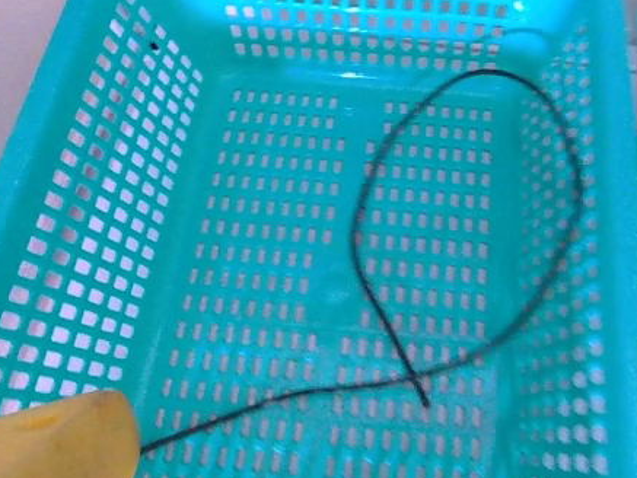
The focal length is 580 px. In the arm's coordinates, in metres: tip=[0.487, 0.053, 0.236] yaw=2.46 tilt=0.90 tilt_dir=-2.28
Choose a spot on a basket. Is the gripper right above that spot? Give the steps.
Basket: at (158, 254)
Where the gripper would land: (398, 462)
Error right in the image ≈ -0.133 m
Error up in the image ≈ 0.105 m
Image right, in the arm's axes = (cos(yaw), sin(yaw)) = (cos(2.46), sin(2.46)) = (-0.777, 0.630)
Image up, in the arm's axes = (-sin(yaw), cos(yaw)) = (-0.630, -0.777)
Move = error right × image right + error up × image up = -0.133 × (-0.777, 0.630) + 0.105 × (-0.630, -0.777) = (0.037, -0.165) m
Target = tip + move = (0.487, 0.053) + (0.037, -0.165) = (0.524, -0.112) m
Length of the move = √(0.037² + (-0.165)²) = 0.169 m
Lined up (within 0.02 m)? 0.169 ≥ 0.02, so no
